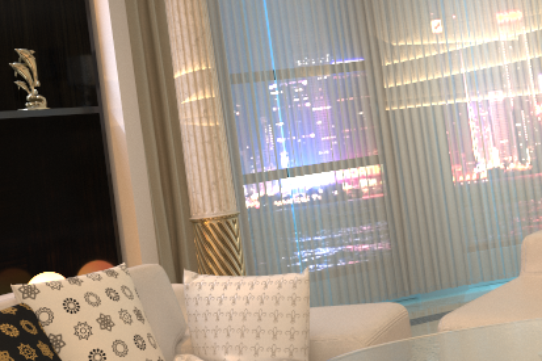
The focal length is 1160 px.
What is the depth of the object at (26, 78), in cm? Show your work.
Opposite edges: (18, 48), (34, 109)
Actual span ≈ 28.9 cm
Span in the image = √((34 - 18)² + (109 - 48)²) = 63 px
Depth = focal length × actual span / span in the image = 1160 × 28.9 / 63 = 532.1 cm
